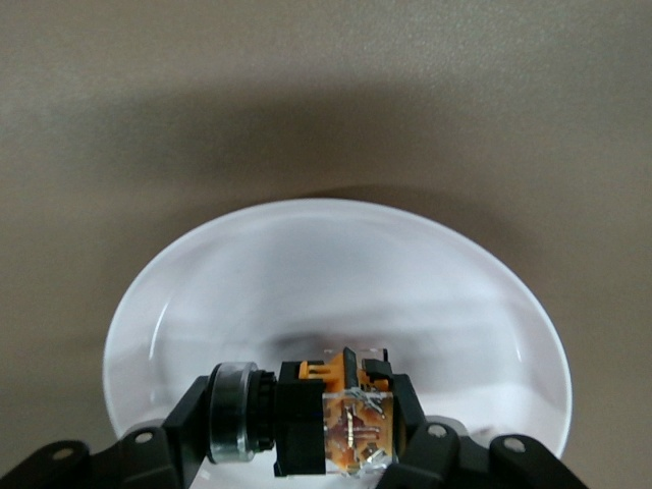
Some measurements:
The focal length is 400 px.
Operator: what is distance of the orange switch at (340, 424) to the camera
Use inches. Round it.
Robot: 5 inches
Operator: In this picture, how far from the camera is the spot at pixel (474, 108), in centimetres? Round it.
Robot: 13 centimetres
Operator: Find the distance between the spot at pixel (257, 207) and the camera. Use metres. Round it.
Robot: 0.13 metres
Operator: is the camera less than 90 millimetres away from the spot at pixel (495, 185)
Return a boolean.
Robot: false
